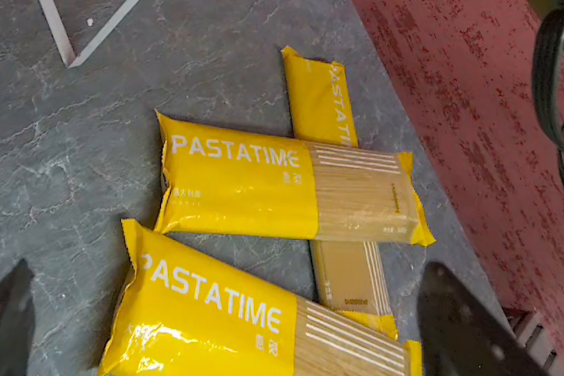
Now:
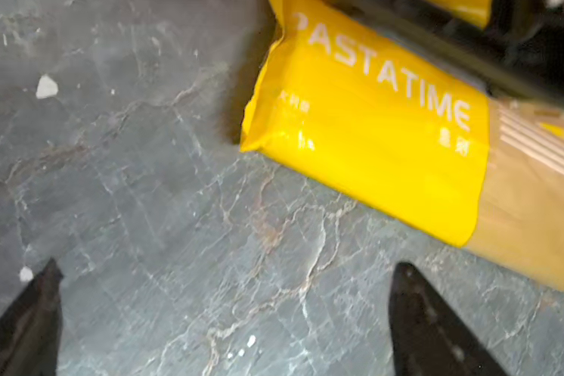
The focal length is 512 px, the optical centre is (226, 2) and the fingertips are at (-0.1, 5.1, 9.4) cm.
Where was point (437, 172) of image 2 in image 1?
[252, 372]
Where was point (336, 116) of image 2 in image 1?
[171, 338]
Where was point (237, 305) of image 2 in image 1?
out of view
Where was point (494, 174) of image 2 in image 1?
[300, 367]
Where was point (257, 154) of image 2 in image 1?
out of view
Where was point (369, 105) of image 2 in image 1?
[198, 324]
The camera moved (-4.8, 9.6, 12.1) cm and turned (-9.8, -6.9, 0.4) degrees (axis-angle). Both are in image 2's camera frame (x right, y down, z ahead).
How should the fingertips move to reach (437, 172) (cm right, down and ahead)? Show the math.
Same point in image 1: (252, 372)
Lens distortion: small
Without the rotation = (252, 372) rotated by (9.8, 6.9, -0.4) degrees = (311, 256)
Disparity in x = 311 − 437 = -126 px
Pixels from centre = 311 − 226 = 85 px
Depth = (focal length × move right − pixels from centre × move ahead) / disparity = (512 × (-4.8) − 85 × 12.1) / (-126) = (-2457.6 − 1028.5) / (-126) = -3486.1 / (-126) = 27.7 cm
Right of the camera ≈ 11.5 cm
Down from the camera ≈ 8.6 cm
From the fingertips = (right, down, depth) − fingertips = (11.5, 8.6, 27.7) − (-0.1, 5.1, 9.4) = (11.6, 3.5, 18.3) cm
Between the fingers? no
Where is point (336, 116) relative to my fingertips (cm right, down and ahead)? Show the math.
Same point in image 1: (171, 338)
Lens distortion: small, but non-square pixels can throw off triangulation
Depth by eye ≈ 24.9 cm
Right of the camera ≈ 5.4 cm
Down from the camera ≈ 5.2 cm
From the fingertips = (right, down, depth) − fingertips = (5.4, 5.2, 24.9) − (-0.1, 5.1, 9.4) = (5.5, 0.1, 15.5) cm
Between the fingers? no
